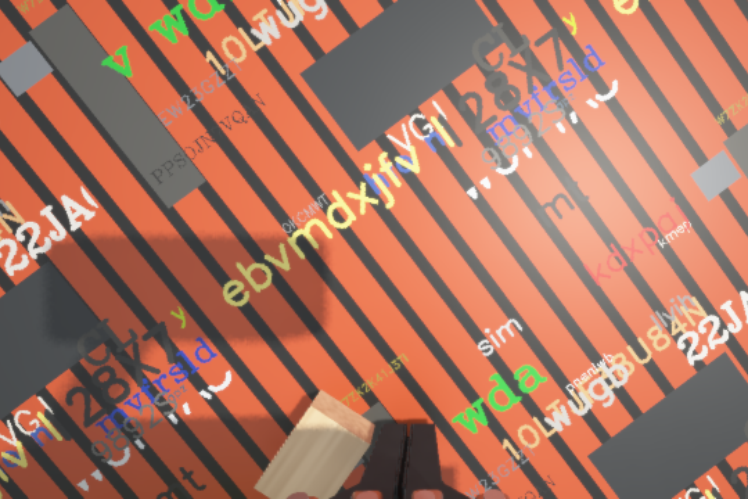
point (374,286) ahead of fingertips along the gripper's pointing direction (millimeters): 5
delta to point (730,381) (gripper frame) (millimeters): right by 106, up by 16, forward by 10
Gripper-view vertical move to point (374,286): up
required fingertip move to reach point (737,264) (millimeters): right by 107, up by 55, forward by 10
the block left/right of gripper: left
